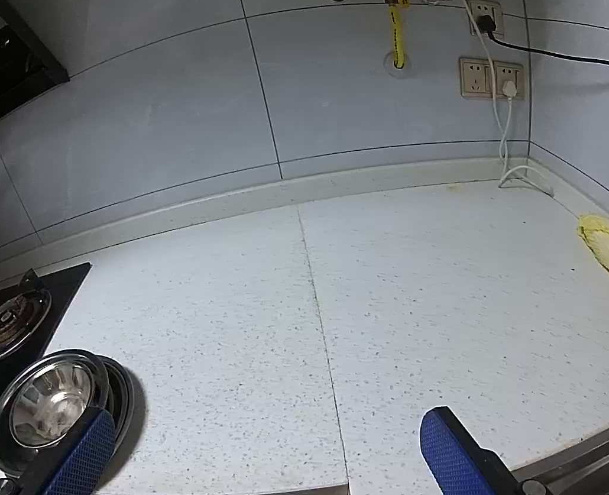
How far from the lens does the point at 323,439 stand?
0.299 meters

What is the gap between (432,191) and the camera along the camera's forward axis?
27.16 inches

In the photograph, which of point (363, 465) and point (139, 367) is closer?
point (363, 465)

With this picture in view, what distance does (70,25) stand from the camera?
0.482 metres

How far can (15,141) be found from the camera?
1.870ft

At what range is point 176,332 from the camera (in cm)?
44.9

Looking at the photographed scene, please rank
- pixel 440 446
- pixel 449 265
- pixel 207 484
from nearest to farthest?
1. pixel 440 446
2. pixel 207 484
3. pixel 449 265

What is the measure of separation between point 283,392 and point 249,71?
20.72 inches

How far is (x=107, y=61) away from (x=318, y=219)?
1.610ft

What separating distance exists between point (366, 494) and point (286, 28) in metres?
0.666

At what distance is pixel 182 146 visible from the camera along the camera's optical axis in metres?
0.648

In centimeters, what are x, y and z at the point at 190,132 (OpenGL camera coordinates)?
(-20.5, 22.0, -63.7)

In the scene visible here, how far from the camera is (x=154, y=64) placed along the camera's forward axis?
0.560 m

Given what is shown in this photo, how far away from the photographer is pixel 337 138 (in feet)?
2.216

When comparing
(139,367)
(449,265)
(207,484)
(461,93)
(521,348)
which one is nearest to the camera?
(207,484)

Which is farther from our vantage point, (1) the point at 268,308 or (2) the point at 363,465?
(1) the point at 268,308

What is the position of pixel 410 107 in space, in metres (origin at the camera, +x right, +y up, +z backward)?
(0.205, 0.274, -0.653)

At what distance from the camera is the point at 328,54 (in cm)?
59.1

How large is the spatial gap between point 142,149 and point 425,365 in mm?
604

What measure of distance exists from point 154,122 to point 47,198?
30.2 centimetres

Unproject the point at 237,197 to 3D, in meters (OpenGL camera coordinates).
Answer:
(-0.126, 0.098, -0.700)

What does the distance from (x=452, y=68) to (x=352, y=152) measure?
0.271 meters

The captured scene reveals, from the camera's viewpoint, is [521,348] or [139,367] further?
[139,367]
